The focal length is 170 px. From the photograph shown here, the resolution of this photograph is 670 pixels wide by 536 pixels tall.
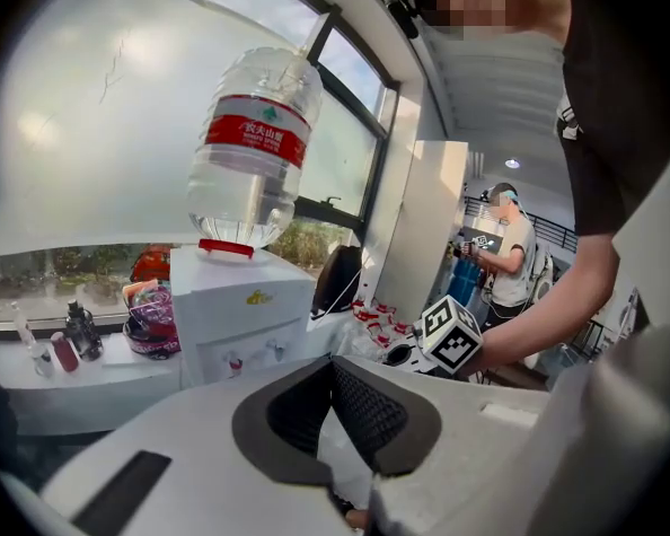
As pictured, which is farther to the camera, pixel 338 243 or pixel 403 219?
pixel 338 243

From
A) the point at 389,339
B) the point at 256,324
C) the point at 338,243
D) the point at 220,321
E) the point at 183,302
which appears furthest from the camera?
the point at 338,243

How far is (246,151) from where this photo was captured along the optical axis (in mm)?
237

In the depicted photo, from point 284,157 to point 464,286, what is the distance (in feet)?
11.024

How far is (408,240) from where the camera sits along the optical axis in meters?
1.263

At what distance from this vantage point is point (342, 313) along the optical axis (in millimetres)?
1220

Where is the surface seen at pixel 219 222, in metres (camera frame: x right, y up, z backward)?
(-0.212, 0.084, -0.272)

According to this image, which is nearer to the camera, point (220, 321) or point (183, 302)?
point (183, 302)

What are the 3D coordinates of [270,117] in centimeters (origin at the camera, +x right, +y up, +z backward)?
(-11.3, 26.5, -23.1)

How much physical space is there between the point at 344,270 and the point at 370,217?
0.619 m

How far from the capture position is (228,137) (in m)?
0.218

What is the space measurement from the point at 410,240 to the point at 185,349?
138.5cm

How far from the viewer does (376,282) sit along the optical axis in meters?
1.442

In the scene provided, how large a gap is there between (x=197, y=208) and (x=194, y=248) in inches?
5.73

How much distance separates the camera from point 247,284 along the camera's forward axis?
0.276m

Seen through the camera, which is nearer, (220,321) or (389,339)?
(220,321)

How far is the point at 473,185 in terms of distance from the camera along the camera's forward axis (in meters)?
5.634

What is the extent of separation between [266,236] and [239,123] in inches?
8.82

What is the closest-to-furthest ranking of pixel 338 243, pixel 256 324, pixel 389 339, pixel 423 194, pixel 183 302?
pixel 183 302 < pixel 256 324 < pixel 389 339 < pixel 423 194 < pixel 338 243

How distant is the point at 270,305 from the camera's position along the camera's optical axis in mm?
326

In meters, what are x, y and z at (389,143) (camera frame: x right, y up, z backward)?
(0.498, 1.126, -1.307)

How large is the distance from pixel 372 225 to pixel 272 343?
131.1 centimetres

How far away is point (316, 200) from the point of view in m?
1.090
